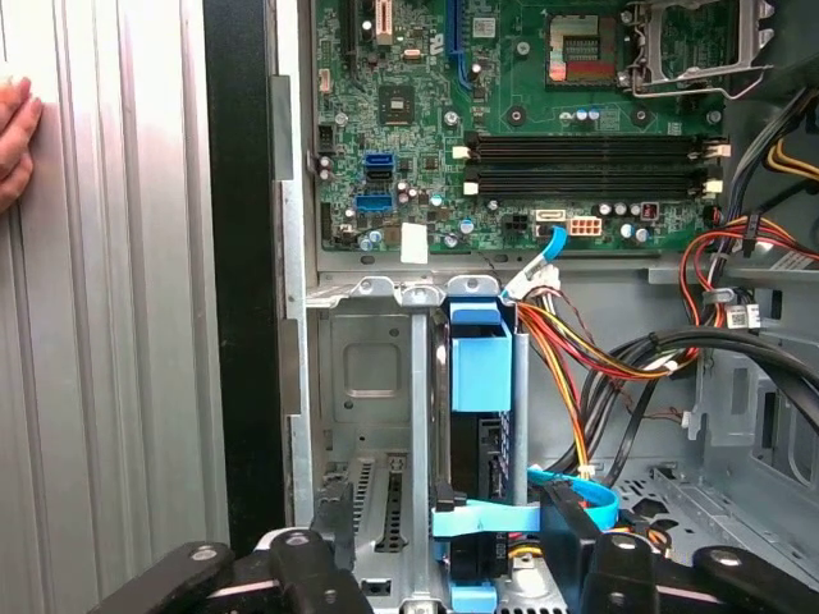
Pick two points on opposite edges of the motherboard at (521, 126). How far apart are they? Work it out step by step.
Physical size ≈ 24.3 cm
Endpoints: (318, 126), (721, 126)
Size in the image = 721 - 318 = 403 px
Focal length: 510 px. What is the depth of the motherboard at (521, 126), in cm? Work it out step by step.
Depth = focal length × physical size / size in the image = 510 × 24.3 / 403 = 30.8 cm
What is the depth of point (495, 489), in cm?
18.8
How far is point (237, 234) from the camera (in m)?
0.156
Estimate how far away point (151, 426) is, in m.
0.343
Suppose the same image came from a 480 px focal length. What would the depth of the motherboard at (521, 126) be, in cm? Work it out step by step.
Depth = focal length × physical size / size in the image = 480 × 24.3 / 403 = 28.9 cm
